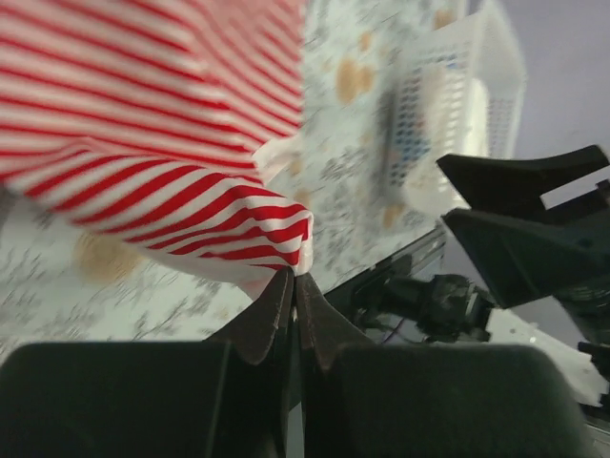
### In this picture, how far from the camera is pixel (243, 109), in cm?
~23.5 cm

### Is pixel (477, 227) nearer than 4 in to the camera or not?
no

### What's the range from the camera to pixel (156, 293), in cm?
~25.5 cm

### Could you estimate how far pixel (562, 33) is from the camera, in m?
~0.605 m

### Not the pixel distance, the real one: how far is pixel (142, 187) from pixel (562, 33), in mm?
~733 mm

